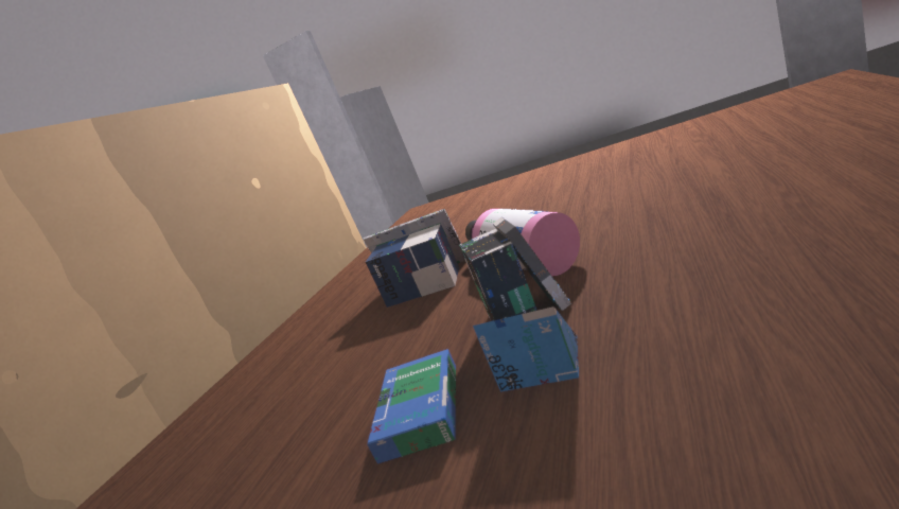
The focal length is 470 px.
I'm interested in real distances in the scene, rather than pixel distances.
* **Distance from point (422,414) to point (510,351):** 3in
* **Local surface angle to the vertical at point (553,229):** 0 degrees
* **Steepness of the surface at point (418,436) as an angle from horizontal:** 90 degrees
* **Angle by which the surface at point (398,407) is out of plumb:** 90 degrees
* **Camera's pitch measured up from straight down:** 73 degrees
